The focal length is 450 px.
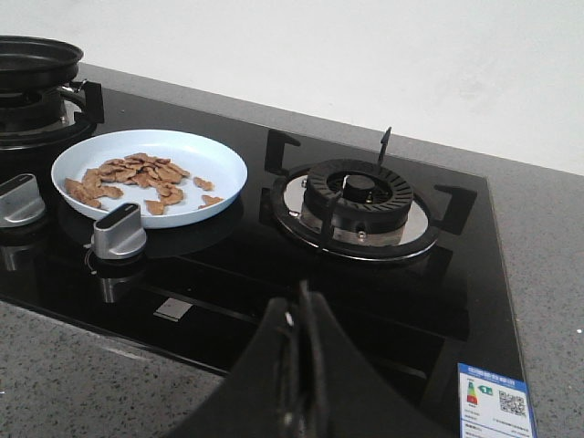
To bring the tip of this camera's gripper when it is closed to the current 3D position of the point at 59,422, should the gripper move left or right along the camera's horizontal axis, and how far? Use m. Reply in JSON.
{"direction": "left", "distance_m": 0.129}

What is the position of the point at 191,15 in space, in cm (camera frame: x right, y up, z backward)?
(-15.3, 30.1, -70.7)

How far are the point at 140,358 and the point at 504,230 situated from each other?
396 millimetres

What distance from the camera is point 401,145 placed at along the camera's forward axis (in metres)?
0.670

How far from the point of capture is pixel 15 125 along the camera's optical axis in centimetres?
50.5

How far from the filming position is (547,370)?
1.089 ft

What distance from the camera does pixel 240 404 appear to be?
0.069 meters

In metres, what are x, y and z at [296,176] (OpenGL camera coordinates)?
(0.008, 0.036, -0.505)

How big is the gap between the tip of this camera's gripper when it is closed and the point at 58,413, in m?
0.208

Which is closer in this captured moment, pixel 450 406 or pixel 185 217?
pixel 450 406

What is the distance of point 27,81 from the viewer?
0.474m

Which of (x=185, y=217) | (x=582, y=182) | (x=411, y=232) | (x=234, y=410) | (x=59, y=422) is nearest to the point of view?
(x=234, y=410)

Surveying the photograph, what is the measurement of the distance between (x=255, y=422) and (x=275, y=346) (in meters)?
0.023

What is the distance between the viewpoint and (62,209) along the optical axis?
0.412 metres

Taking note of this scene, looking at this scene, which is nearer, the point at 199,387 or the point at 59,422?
the point at 59,422

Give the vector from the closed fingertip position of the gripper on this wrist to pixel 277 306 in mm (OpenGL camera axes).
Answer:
(-6, 9, 11)

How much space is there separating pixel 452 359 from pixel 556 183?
420 mm

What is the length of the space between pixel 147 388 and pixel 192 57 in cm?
59.2

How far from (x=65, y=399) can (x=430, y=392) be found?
0.223 m

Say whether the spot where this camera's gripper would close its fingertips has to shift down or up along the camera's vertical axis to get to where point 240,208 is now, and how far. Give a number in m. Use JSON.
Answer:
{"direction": "up", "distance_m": 0.032}

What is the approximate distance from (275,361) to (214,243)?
322 millimetres

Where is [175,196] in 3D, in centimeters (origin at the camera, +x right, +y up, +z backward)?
(-11.0, 1.2, -43.8)

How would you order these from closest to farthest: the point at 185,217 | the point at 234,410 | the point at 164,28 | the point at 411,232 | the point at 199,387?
the point at 234,410 → the point at 199,387 → the point at 185,217 → the point at 411,232 → the point at 164,28

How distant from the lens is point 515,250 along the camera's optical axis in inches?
18.31

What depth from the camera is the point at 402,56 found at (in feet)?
2.130

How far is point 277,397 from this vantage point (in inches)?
2.79

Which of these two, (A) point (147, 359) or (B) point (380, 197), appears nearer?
(A) point (147, 359)
